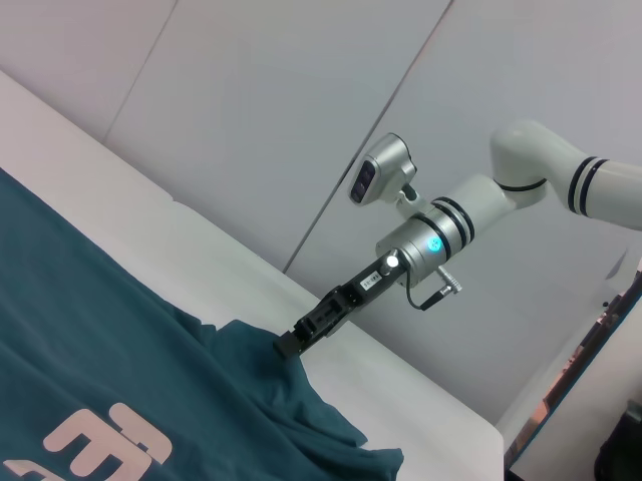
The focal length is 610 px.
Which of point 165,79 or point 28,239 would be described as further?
point 165,79

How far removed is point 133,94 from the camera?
39.94 inches

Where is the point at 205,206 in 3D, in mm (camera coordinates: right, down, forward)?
(-177, -61, 991)

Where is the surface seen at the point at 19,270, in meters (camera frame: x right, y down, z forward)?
(-0.230, 0.020, 0.482)

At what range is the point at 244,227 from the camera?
0.98 metres

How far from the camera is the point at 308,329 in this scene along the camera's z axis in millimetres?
555

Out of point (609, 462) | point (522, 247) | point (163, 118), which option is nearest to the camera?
point (522, 247)

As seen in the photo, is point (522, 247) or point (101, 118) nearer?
point (522, 247)

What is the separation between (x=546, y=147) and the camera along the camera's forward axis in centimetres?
59.8

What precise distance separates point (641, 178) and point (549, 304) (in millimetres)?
344

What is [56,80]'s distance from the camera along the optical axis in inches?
41.37

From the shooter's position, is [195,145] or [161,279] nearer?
[161,279]

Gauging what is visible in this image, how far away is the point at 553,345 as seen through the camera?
853 mm

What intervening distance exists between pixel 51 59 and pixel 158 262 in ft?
1.89

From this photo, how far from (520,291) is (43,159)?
0.66 m

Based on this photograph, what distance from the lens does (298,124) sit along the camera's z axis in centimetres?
94.2

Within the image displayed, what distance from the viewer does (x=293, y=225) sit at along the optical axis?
954 millimetres

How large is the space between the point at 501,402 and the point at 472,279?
0.18 meters

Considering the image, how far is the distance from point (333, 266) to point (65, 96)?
545 millimetres

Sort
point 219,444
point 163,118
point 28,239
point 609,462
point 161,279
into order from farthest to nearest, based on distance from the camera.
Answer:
point 609,462, point 163,118, point 161,279, point 28,239, point 219,444

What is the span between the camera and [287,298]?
824 millimetres

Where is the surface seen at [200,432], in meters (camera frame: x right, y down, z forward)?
(-0.078, 0.128, 0.418)

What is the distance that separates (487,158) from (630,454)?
5.370 ft
